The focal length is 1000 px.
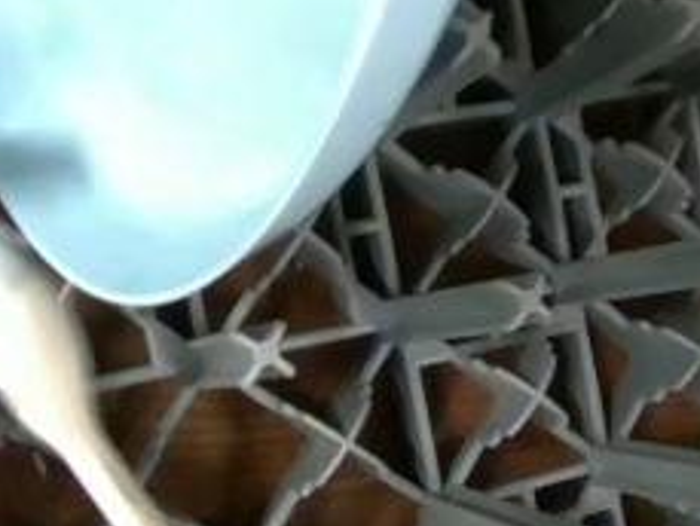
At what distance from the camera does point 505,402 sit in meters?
0.26

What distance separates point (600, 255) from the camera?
279mm

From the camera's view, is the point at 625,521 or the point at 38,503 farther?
the point at 625,521

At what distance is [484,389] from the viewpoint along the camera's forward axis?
0.909 feet

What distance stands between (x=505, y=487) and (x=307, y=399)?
0.201 feet

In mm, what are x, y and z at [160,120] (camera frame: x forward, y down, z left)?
(186, -26, 34)

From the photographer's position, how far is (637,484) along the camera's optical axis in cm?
26.0

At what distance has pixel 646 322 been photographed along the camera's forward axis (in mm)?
283

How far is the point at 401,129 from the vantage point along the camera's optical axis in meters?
0.26

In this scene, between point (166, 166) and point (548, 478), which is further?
point (548, 478)

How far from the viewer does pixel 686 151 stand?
298mm

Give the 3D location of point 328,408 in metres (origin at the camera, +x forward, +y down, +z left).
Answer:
(0.259, 0.038, 0.005)

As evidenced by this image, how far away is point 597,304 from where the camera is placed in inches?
11.16

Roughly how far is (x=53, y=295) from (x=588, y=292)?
139mm

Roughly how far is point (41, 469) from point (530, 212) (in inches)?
5.83

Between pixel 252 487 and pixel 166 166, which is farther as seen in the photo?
pixel 252 487

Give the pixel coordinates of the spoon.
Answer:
(71,414)

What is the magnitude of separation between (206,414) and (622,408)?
0.391 feet
